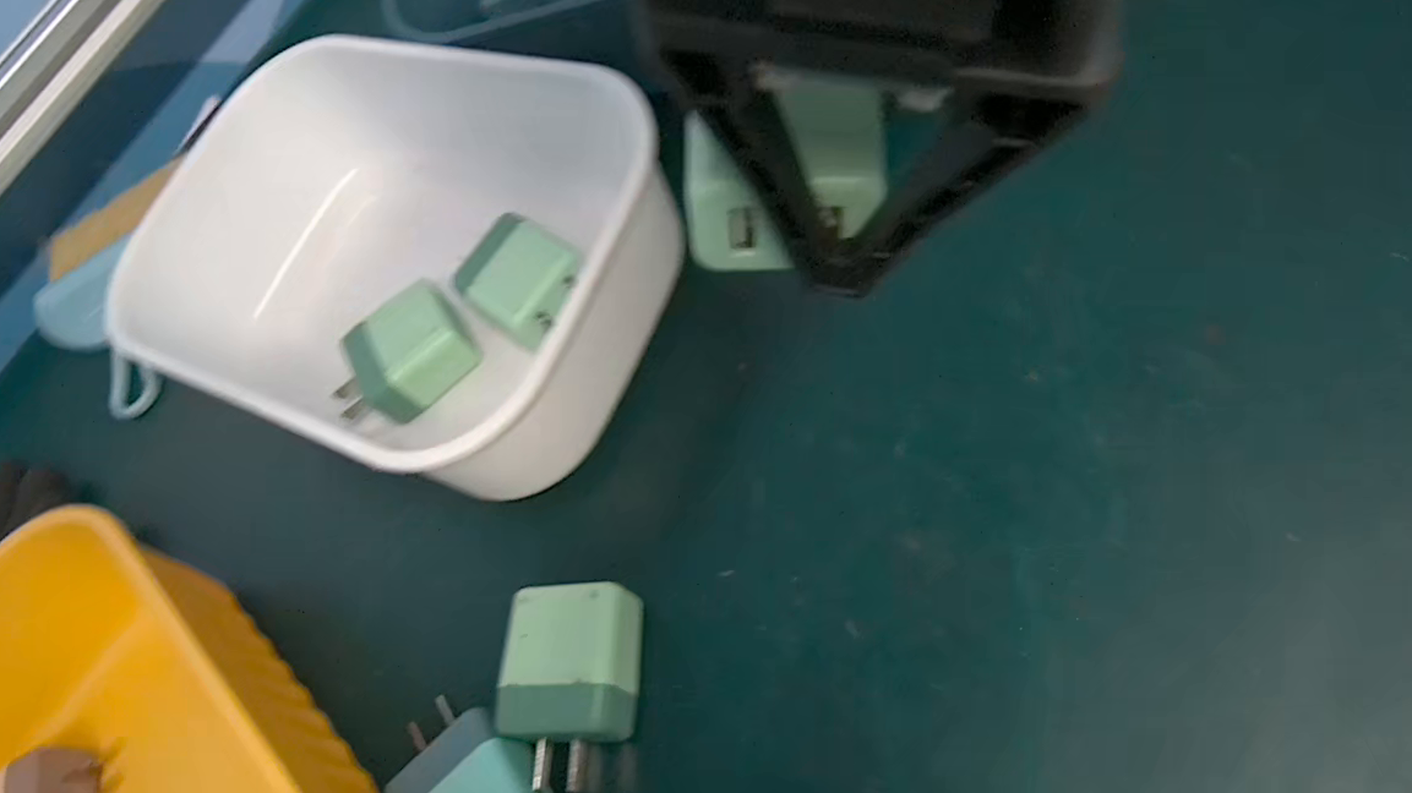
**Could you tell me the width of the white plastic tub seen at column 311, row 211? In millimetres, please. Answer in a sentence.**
From the image, the width of the white plastic tub seen at column 311, row 211 is estimated at 163 millimetres.

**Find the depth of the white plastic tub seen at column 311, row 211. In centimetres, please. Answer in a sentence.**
In this image, the depth of the white plastic tub seen at column 311, row 211 is roughly 41.5 centimetres.

